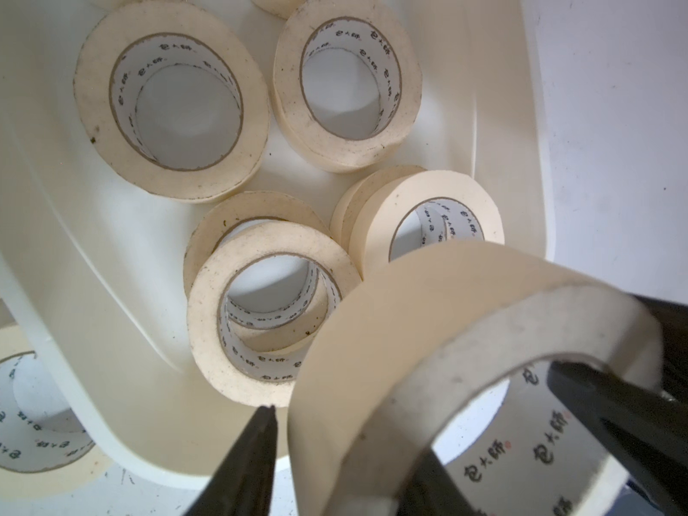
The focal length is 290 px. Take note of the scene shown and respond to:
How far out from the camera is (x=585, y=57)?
1.053ft

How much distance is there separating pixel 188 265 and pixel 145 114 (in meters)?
0.114

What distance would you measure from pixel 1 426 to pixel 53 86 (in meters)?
0.226

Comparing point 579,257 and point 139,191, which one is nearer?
point 139,191

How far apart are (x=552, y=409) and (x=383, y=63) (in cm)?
24.3

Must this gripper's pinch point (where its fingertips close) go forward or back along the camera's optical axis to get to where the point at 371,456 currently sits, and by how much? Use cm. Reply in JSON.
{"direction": "back", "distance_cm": 3.6}

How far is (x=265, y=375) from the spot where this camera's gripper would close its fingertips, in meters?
0.109

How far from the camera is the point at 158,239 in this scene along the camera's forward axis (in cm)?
22.0

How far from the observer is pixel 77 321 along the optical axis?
0.498ft

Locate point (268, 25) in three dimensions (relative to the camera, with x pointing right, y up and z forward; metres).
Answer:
(-0.061, 0.173, 0.225)

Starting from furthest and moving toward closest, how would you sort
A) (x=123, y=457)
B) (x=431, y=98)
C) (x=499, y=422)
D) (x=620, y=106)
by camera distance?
1. (x=620, y=106)
2. (x=431, y=98)
3. (x=123, y=457)
4. (x=499, y=422)

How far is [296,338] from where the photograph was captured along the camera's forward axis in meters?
0.225

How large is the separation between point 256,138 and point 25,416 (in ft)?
0.868

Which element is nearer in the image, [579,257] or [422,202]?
[422,202]

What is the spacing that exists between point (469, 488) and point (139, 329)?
0.223 m

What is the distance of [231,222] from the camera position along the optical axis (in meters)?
0.201

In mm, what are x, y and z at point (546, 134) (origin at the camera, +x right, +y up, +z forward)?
(150, 86, 221)

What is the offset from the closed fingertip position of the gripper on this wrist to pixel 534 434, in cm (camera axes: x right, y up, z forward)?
(7.8, -1.4, 2.0)

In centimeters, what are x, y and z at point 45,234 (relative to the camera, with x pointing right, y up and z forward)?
(-16.4, 1.2, 15.0)

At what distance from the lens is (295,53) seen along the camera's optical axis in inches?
7.94

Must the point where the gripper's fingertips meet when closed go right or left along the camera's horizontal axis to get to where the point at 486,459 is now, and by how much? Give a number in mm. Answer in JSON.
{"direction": "right", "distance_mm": 64}

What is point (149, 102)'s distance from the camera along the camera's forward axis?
0.682 ft

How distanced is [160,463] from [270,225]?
0.465ft

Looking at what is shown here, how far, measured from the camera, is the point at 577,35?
0.314 metres

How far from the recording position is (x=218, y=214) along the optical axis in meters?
0.198

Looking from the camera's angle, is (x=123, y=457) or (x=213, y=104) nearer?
(x=123, y=457)

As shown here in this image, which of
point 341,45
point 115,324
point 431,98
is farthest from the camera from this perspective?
point 431,98
